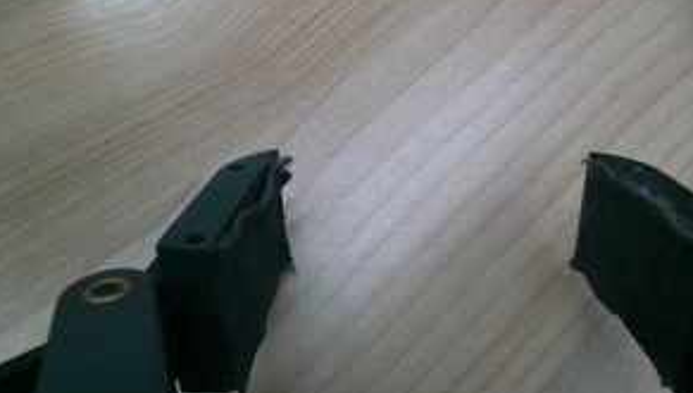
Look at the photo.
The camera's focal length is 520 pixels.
[request] Give me the range from the camera to the surface at <244, 272>.
A: 22.6 cm
B: 13.0 cm
C: 4.3 cm
D: 7.4 cm
[reply] D
[request] nearer the camera? the surface at <198, 315> or the surface at <72, 191>
A: the surface at <198, 315>
B: the surface at <72, 191>
[reply] A
[request] Along the viewing direction, how far away is the surface at <122, 201>?
A: 11.2 cm
B: 24.5 cm
[reply] A
[request] please estimate depth for the surface at <336, 341>
A: 4.9 cm
B: 10.2 cm
C: 2.4 cm
D: 1.1 cm
[reply] B
